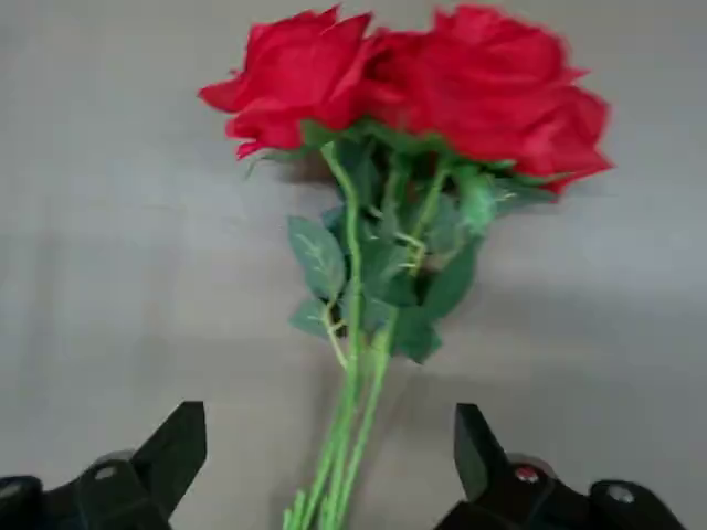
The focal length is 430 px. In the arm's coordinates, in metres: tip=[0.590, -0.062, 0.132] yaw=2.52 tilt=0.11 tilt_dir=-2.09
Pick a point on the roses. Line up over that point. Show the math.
Roses: at (421, 84)
Spot straight below the gripper: (347, 349)
Offset right in the image ≈ 0.035 m
Offset up in the image ≈ 0.127 m
Image right, in the arm's axes = (cos(yaw), sin(yaw)) = (cos(2.52), sin(2.52)) = (-0.813, 0.582)
Image up, in the arm's axes = (-sin(yaw), cos(yaw)) = (-0.582, -0.813)
Move = offset right · image right + offset up · image up = 0.035 · (-0.813, 0.582) + 0.127 · (-0.582, -0.813) = (-0.102, -0.083) m
Goal = tip + move = (0.590, -0.062) + (-0.102, -0.083) = (0.488, -0.145) m
Distance to move = √((-0.102)² + (-0.083)²) = 0.132 m
Lined up to begin with (within 0.02 m)? 0.132 ≥ 0.02, so no
